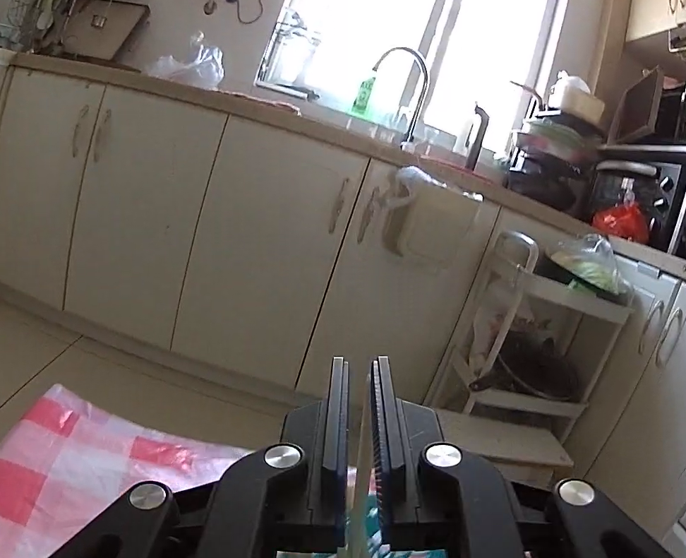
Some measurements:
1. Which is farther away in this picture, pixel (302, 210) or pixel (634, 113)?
pixel (634, 113)
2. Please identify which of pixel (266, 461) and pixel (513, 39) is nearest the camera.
pixel (266, 461)
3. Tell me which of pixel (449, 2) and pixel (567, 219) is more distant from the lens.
pixel (449, 2)
